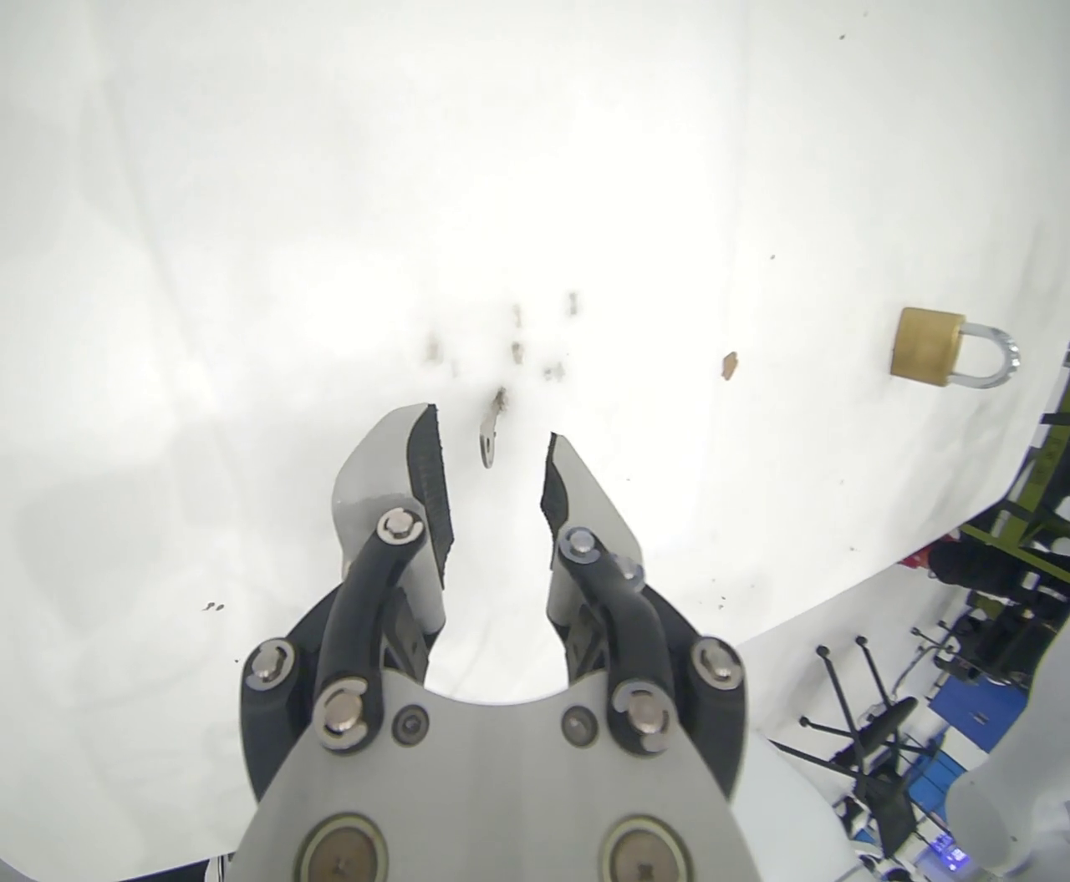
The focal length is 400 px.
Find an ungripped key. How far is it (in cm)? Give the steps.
Location: (491, 421)
Edge pixels: (482, 464), (498, 388)
Size in the image = sqrt((498 - 482)**2 + (464 - 388)**2) = 78 px
Physical size ~ 3.1 cm
Distance = focal length * physical size / size in the image = 400 * 3.1 / 78 = 15.9 cm
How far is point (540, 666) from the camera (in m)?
0.230
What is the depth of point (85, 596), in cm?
12.4
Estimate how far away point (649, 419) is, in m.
0.189
